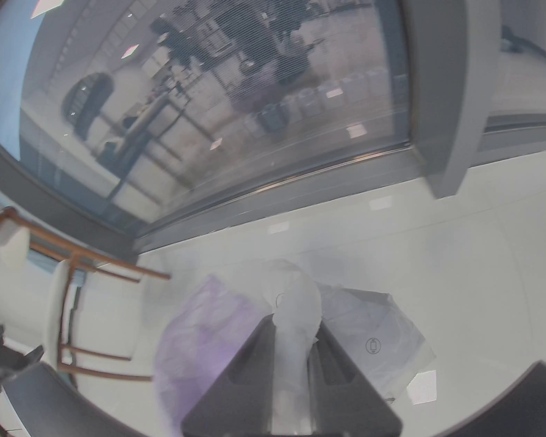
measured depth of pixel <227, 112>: 399 mm
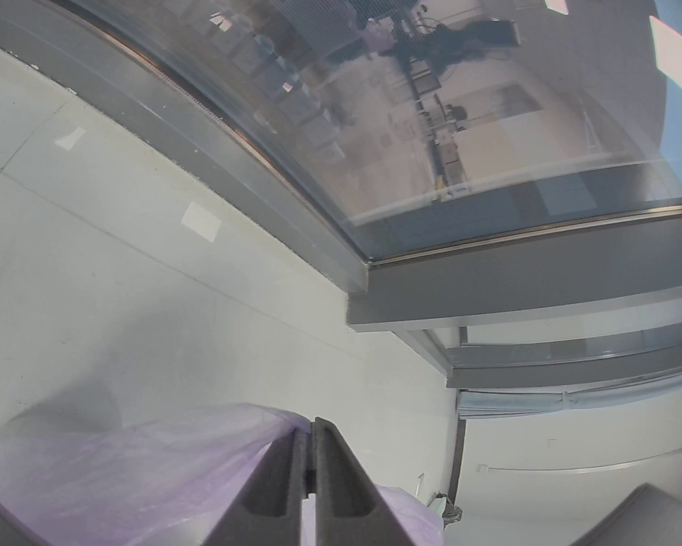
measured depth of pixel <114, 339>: 188 mm
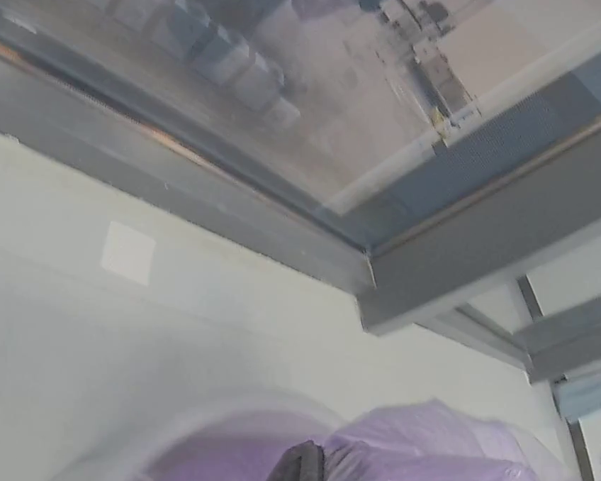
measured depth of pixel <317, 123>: 524 mm
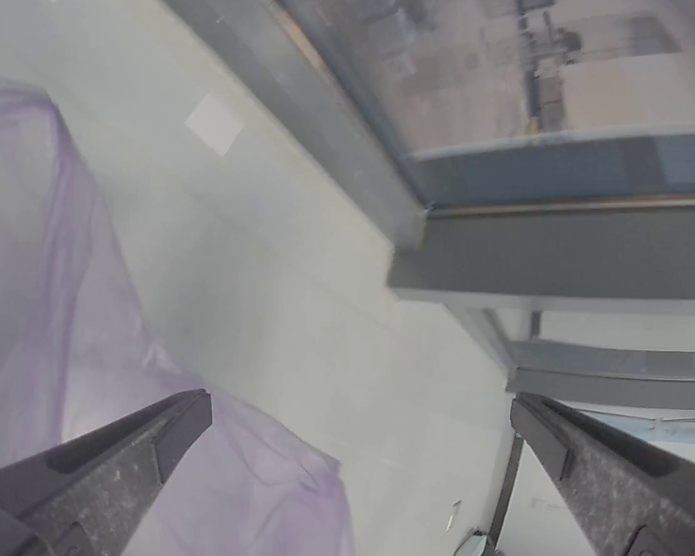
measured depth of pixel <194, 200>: 295 mm
